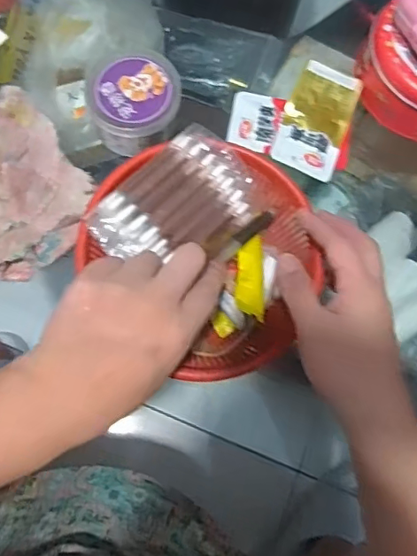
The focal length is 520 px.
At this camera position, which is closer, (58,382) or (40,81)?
(58,382)

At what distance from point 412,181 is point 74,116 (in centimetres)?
40.7

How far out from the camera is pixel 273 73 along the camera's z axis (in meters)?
0.663

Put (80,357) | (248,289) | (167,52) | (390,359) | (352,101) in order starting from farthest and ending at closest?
1. (167,52)
2. (352,101)
3. (248,289)
4. (390,359)
5. (80,357)

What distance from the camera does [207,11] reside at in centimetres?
82.7

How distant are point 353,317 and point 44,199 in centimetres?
26.4

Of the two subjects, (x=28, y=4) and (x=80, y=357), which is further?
(x=28, y=4)

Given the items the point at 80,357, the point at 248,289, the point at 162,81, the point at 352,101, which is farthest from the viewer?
the point at 352,101

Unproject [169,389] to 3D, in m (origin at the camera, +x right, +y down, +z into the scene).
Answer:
(-0.066, 0.181, 0.891)

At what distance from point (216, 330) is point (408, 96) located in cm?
25.4

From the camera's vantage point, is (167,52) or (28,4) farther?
(167,52)

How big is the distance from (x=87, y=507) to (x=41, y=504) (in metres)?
0.071

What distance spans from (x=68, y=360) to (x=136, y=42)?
0.404m

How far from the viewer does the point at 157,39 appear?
1.870 ft

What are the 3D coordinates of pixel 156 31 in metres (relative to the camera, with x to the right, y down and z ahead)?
(-0.060, -0.285, 0.569)

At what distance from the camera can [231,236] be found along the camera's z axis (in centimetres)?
38.3

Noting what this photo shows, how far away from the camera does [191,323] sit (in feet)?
1.002

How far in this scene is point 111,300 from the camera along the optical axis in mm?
289

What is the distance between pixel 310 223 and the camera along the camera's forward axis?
1.176 feet

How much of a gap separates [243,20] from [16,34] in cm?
42.8

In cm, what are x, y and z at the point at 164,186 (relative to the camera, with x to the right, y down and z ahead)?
(-3.0, -6.3, 34.9)

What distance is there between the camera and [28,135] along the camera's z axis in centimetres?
44.1

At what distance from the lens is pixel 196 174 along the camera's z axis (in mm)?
349
